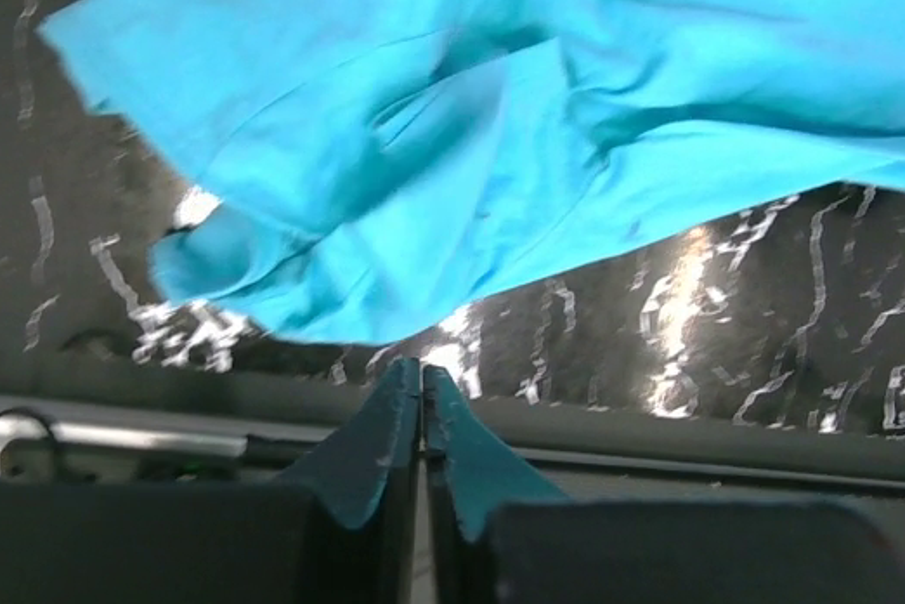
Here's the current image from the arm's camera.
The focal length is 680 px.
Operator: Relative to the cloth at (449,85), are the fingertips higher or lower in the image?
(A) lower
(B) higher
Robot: (A) lower
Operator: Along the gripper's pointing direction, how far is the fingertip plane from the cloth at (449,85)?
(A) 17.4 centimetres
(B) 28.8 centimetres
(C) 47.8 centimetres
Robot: (A) 17.4 centimetres
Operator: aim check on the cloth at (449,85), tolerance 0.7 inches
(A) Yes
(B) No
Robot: (B) No
